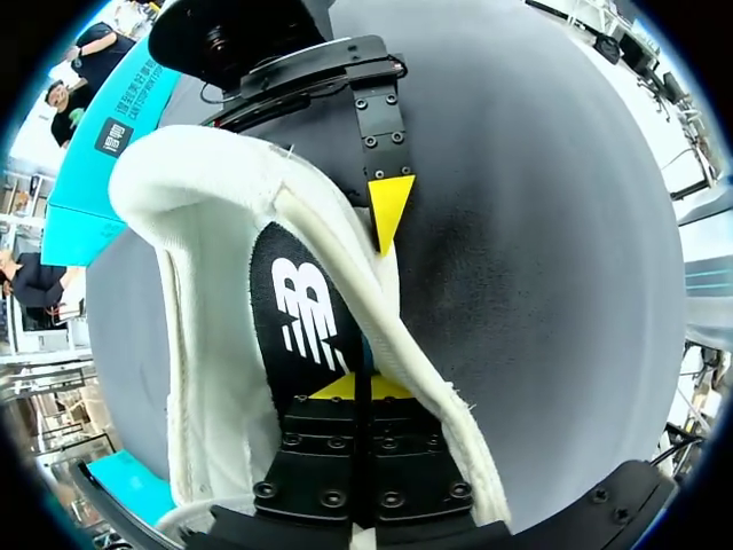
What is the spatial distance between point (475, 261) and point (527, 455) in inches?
5.89

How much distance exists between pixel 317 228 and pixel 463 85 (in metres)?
0.179

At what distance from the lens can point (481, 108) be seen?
128 mm

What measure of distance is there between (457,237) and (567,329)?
0.318ft

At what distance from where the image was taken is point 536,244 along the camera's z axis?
119 millimetres

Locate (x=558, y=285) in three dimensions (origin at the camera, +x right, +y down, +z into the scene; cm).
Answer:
(12.1, 0.3, 11.5)

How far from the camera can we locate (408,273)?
132mm

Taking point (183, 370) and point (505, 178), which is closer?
point (183, 370)

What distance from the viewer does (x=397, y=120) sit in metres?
0.089

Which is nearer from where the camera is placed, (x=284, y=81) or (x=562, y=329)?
(x=284, y=81)

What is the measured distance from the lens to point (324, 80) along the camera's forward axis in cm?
8.9

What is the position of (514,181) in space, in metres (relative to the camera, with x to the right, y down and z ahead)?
(0.095, -0.063, 0.123)

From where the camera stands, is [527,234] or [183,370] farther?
[527,234]

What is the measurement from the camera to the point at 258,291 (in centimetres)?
11.2

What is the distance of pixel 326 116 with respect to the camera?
0.147 metres

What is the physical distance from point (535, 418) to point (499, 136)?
193 mm

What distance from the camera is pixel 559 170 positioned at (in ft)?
0.381

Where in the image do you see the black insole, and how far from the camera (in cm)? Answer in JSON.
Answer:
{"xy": [299, 311], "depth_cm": 11.0}
